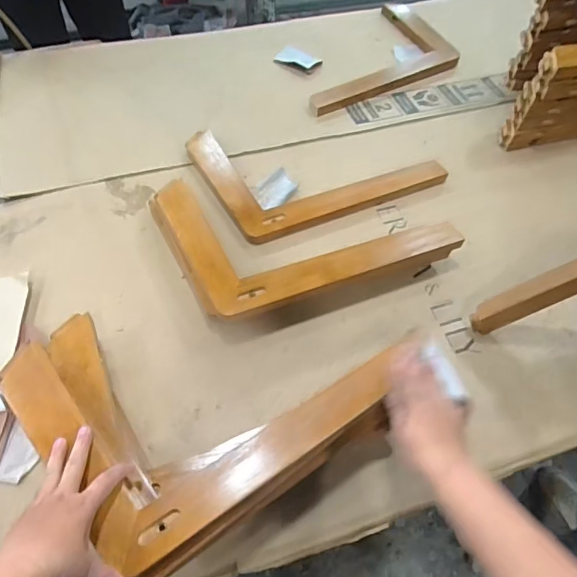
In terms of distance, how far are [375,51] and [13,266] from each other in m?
1.02

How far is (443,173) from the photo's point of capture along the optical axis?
101.0 cm

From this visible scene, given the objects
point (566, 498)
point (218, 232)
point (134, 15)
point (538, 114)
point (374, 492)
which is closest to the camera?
point (374, 492)

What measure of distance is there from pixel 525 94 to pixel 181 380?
0.91 metres

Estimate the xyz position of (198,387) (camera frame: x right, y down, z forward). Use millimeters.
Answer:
(-142, 156, 753)

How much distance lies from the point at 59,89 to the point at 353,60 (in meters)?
0.72

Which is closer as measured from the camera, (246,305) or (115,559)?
(115,559)

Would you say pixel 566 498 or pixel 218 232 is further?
pixel 566 498

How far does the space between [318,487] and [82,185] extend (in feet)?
2.38

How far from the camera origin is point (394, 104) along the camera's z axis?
116.0cm

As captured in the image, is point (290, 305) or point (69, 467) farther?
point (290, 305)

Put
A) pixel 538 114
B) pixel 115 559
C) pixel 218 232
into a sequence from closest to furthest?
pixel 115 559, pixel 218 232, pixel 538 114

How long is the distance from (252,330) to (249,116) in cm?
56.6

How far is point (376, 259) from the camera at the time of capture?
0.82 metres

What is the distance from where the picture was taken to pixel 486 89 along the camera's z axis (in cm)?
121.6

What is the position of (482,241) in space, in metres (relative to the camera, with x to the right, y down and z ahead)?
(0.382, -0.091, 0.938)

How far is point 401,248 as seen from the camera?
2.763 ft

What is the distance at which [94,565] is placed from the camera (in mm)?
462

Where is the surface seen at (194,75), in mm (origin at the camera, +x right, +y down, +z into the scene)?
(-229, -520, 1166)

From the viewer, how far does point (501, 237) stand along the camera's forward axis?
3.084 feet

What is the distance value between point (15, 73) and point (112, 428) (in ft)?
3.04

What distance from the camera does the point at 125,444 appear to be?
0.62m

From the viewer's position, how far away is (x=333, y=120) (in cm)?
111.5
